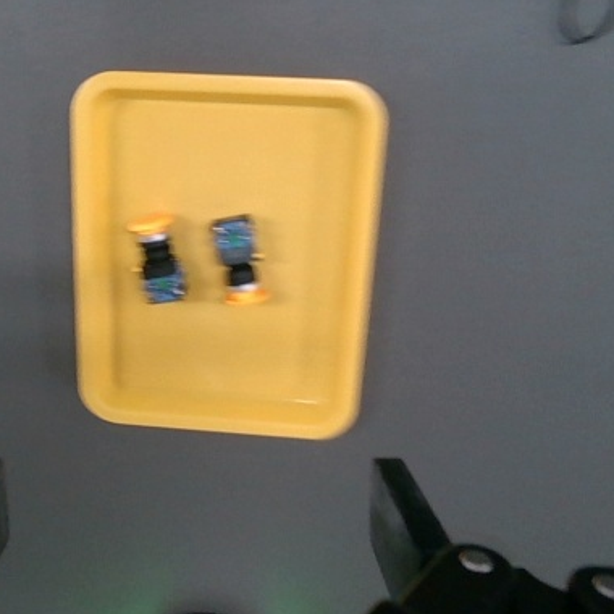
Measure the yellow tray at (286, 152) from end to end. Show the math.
Real span: about 33.3 cm
Endpoints: (211, 430), (231, 77)
Span in the image = sqrt((231 - 211)^2 + (430 - 77)^2) = 354 px
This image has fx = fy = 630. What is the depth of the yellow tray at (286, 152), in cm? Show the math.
Distance = focal length * real span / span in the image = 630 * 33.3 / 354 = 59.3 cm
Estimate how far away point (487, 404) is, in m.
0.604
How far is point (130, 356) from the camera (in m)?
0.628
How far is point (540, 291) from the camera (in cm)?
57.1
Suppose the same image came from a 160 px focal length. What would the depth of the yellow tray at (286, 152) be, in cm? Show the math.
Distance = focal length * real span / span in the image = 160 * 33.3 / 354 = 15.1 cm
